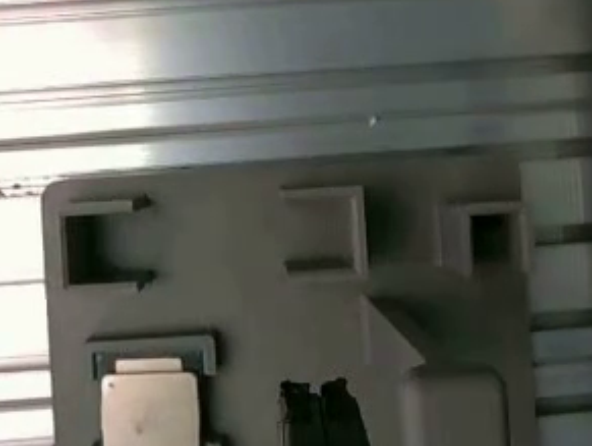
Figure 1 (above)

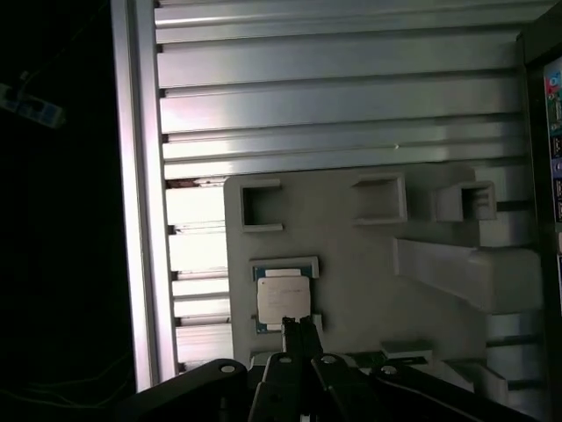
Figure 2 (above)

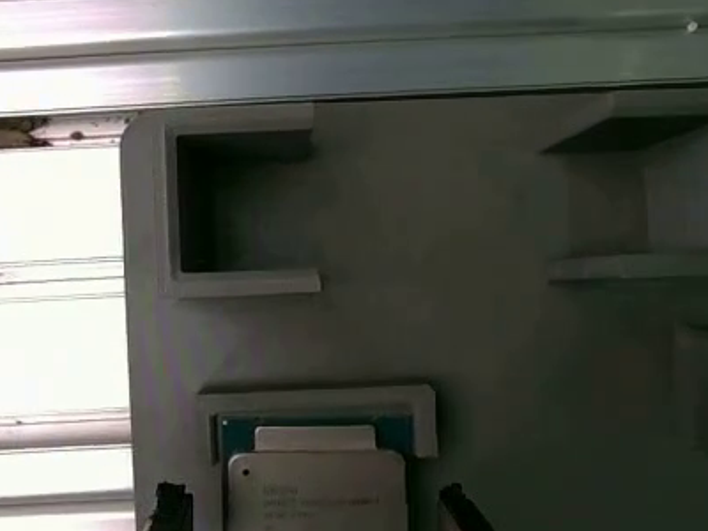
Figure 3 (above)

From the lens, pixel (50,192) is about 178 mm away.
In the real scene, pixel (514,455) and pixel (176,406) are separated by 87 mm, point to point.
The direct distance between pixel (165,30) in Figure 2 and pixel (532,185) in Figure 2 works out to 342 mm.
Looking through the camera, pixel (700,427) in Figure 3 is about 185 mm away.
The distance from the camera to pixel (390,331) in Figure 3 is 181 mm.
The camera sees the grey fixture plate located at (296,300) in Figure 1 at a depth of 368 mm.
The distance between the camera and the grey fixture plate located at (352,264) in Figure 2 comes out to 295 mm.
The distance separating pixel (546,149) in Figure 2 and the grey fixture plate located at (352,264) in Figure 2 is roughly 187 mm.
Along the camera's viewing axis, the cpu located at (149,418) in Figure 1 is 353 mm out.
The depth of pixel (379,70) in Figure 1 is 370 mm.
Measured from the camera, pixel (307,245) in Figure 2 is 295 mm away.
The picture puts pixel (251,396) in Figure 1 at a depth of 370 mm.
